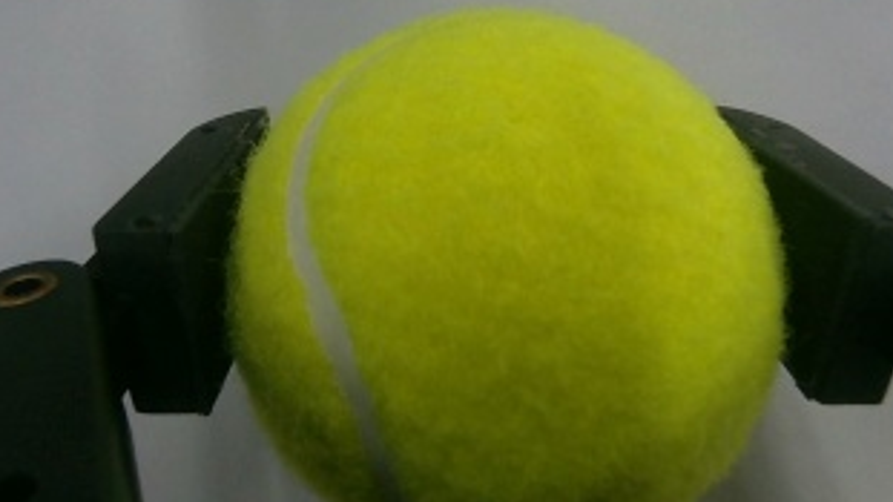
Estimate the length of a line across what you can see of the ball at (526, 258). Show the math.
Real size ≈ 6.6 cm
Opposite edges: (234, 258), (782, 258)
Size in the image = 782 - 234 = 548 px
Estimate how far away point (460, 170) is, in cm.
6.7
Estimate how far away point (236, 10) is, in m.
0.150
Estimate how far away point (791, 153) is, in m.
0.086
